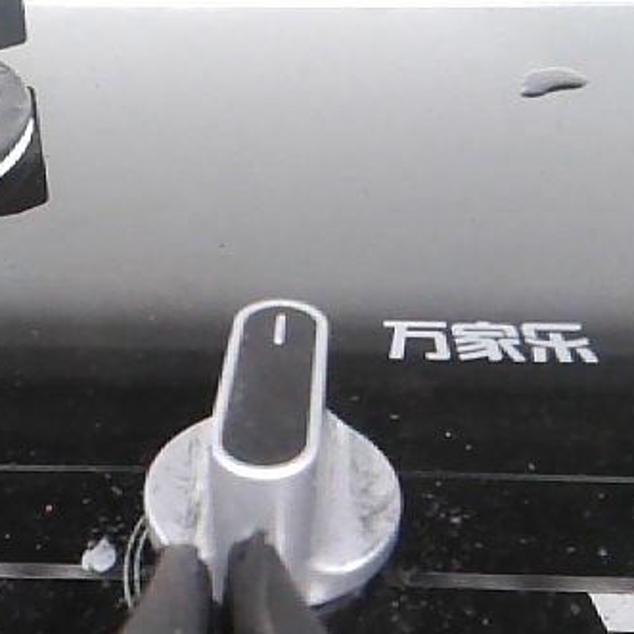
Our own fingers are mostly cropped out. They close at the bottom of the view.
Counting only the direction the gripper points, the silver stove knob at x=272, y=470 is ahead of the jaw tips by 0.5 in.
